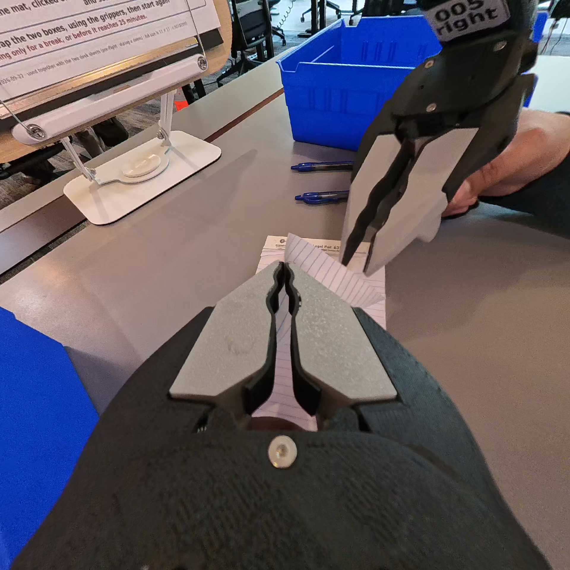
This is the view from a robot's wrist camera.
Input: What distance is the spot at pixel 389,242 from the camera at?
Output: About 15.5 cm
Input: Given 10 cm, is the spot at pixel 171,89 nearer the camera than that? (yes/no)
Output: No
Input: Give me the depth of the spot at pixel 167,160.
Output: About 39.1 cm
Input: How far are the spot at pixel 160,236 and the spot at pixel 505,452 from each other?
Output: About 37.1 cm
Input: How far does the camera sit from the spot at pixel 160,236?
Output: About 30.1 cm
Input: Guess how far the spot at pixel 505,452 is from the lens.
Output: About 15.1 cm
